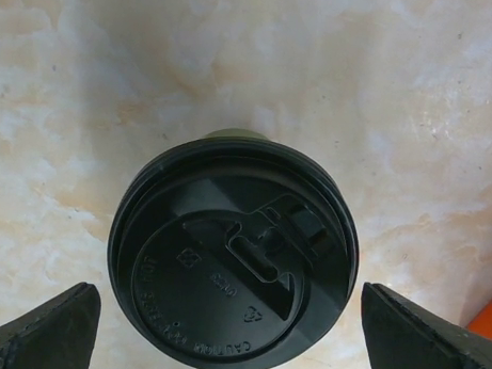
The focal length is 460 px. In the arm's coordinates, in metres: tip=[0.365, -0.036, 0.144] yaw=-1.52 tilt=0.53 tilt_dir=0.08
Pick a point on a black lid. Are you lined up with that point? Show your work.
Black lid: at (235, 246)
Going straight down, the gripper lands at: (228, 287)
Offset right in the picture ≈ 0.002 m
Offset up in the picture ≈ 0.015 m
Picture right, in the arm's axes = (cos(yaw), sin(yaw)) = (cos(-1.52), sin(-1.52)) = (0.051, -0.999)
Picture up, in the arm's axes = (-sin(yaw), cos(yaw)) = (0.999, 0.051)
Move = offset right × picture right + offset up × picture up = 0.002 × (0.051, -0.999) + 0.015 × (0.999, 0.051) = (0.015, -0.001) m
Goal = tip + move = (0.365, -0.036) + (0.015, -0.001) = (0.380, -0.037) m
Distance to move = √(0.015² + (-0.001)²) = 0.015 m
Lined up (within 0.02 m)? 0.015 < 0.02, so yes
